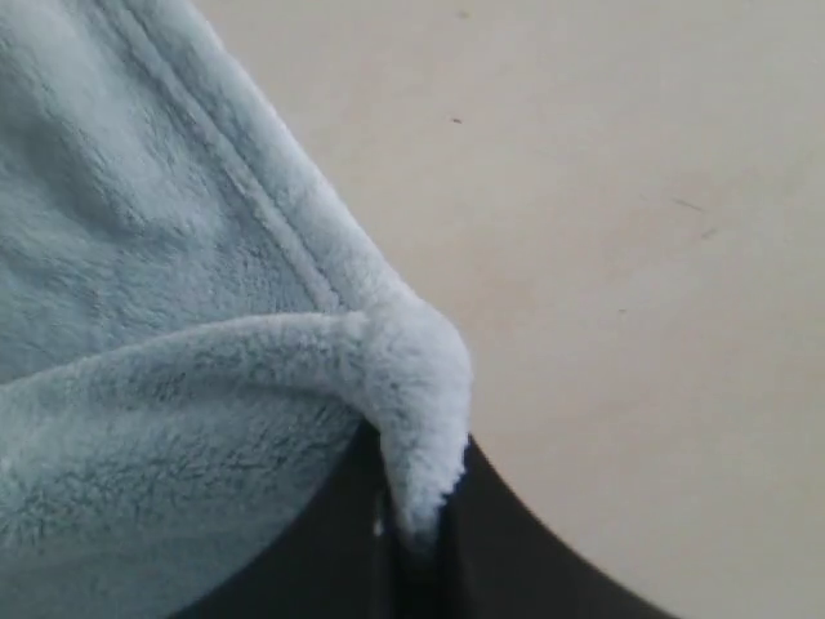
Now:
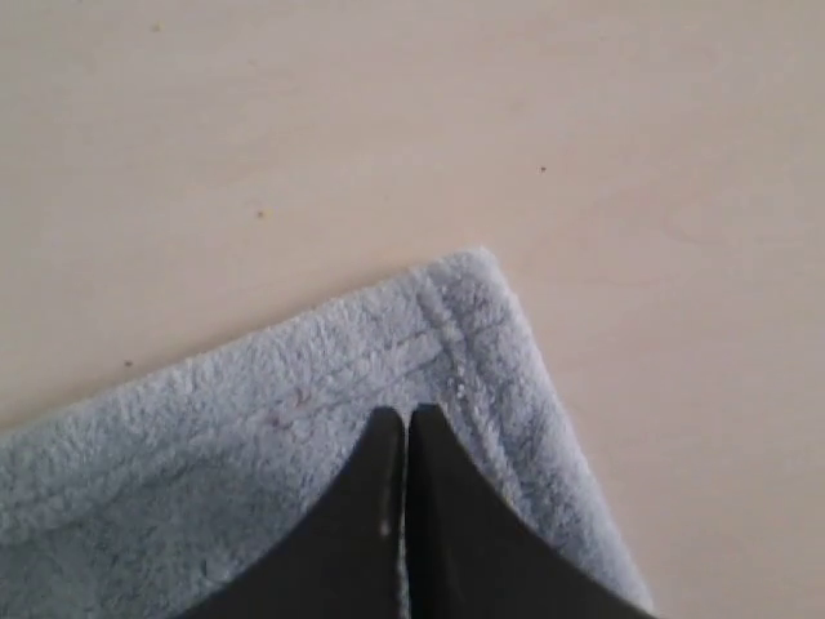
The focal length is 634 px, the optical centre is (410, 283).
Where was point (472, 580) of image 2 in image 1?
on the gripper
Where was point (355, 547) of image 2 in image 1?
on the gripper
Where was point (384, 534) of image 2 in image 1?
on the gripper
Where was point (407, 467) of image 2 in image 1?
on the gripper
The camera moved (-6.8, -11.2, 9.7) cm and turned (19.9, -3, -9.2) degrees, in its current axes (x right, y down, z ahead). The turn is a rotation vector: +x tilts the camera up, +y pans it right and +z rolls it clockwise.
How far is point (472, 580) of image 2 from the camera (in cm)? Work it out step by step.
In image 1: it moves with the camera, so can't triangulate
Depth by eye: about 6.5 cm
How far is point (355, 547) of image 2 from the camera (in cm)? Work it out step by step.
In image 1: it moves with the camera, so can't triangulate
Depth by eye: about 7.2 cm
